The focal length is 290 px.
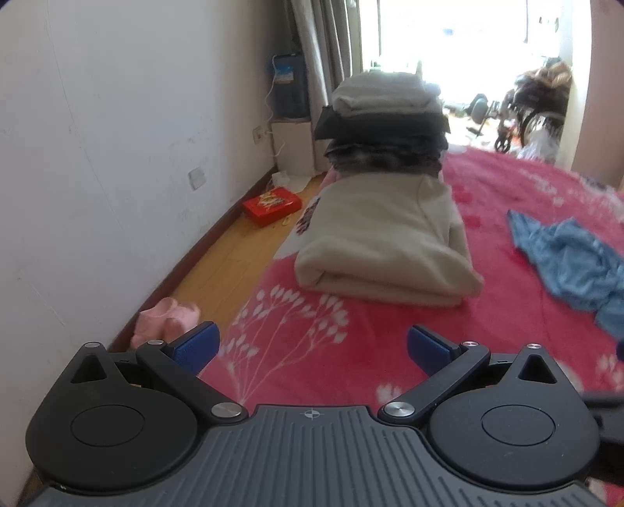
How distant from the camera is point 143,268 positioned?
0.954 metres

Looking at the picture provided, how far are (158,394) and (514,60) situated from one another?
345.9 centimetres

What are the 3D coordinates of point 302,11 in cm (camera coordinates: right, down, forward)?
(-6.6, -125.0, 110.8)

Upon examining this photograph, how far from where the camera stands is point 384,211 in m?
0.439

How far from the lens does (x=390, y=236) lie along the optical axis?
39.3 cm

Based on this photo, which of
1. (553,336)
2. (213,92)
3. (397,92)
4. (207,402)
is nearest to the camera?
(207,402)

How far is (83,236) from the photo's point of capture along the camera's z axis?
0.687m

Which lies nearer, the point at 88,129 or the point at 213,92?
the point at 88,129

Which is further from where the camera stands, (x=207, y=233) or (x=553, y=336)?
(x=207, y=233)

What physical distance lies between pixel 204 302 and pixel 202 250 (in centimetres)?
28.6

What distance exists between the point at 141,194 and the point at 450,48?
302.0cm

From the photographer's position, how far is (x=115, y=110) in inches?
26.46

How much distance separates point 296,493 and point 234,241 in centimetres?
133.2

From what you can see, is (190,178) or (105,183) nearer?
(105,183)

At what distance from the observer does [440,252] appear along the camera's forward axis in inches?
14.07

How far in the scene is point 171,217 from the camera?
104.6cm

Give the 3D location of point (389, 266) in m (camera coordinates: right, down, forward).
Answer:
(0.091, 0.011, 0.353)

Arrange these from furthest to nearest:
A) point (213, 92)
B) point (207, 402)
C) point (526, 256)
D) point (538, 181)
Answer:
point (213, 92), point (538, 181), point (526, 256), point (207, 402)

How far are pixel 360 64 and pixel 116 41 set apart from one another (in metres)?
1.529

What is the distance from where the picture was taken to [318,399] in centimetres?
28.6

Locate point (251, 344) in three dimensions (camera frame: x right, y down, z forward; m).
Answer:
(-0.082, 0.111, 0.357)

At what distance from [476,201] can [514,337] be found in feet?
1.107

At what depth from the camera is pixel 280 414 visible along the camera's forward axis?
0.061 m
